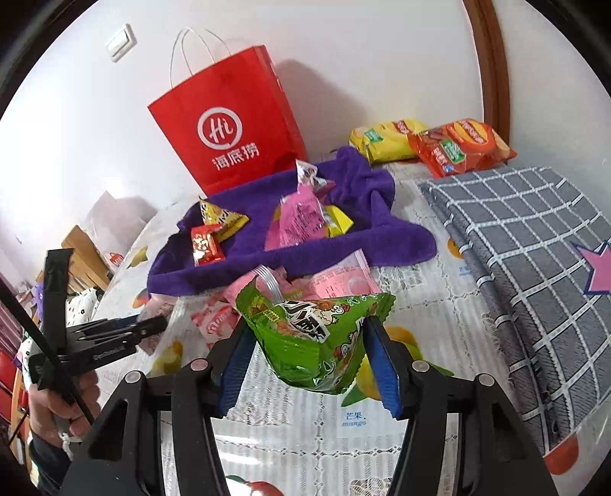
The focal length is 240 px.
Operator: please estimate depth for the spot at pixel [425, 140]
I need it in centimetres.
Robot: 31.0cm.
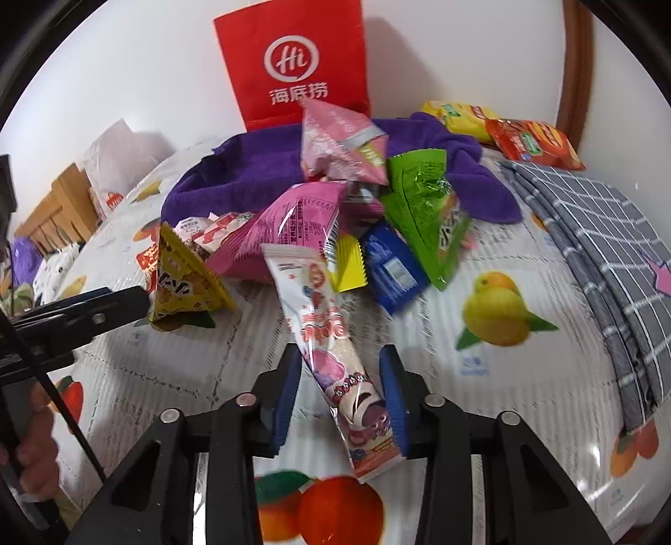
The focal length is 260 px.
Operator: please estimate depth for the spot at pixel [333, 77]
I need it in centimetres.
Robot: 30.6cm.
